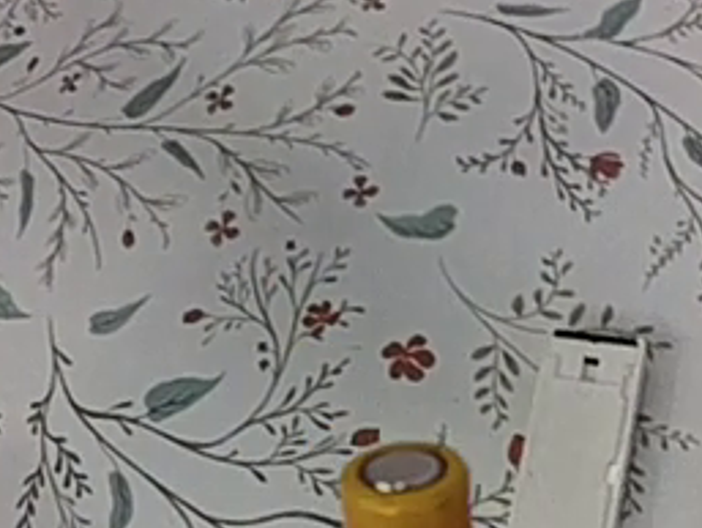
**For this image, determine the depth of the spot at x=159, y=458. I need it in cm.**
31.4 centimetres

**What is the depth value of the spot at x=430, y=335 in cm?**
30.2 centimetres

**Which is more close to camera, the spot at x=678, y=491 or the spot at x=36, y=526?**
The spot at x=678, y=491

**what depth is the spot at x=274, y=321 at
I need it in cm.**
32.3 centimetres

